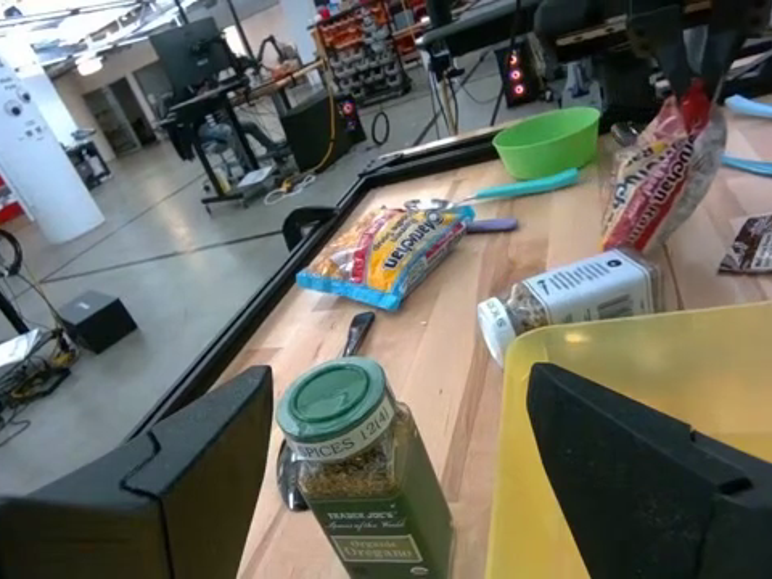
Prompt: Going 0.04 m along the direction the fingers point: short of the green-lidded spice jar at column 369, row 481 still?
Response: yep

Prompt: Going 0.4 m along the direction the fingers point: short of the packet at column 375, row 262 still?
Response: nope

Prompt: wrist cam: the green-lidded spice jar at column 369, row 481 above or below the jaws' center line, how far
Answer in m. A rough figure will do. Digits only. Count up as positive.
Response: -0.08

